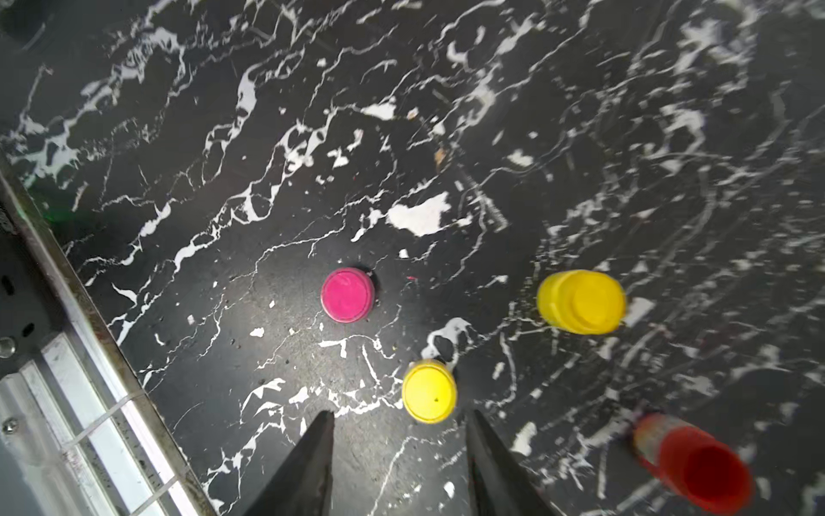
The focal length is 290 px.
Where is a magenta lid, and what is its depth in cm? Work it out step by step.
Position in the image: (348, 291)
Endpoints: (320, 295), (374, 295)
Size in the image = 374 - 320 = 54 px
True size ~ 3.4 cm
Distance = focal length * true size / size in the image = 290 * 3.4 / 54 = 18.3 cm
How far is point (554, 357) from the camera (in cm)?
17.7
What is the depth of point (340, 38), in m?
0.204
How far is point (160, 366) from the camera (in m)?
0.202
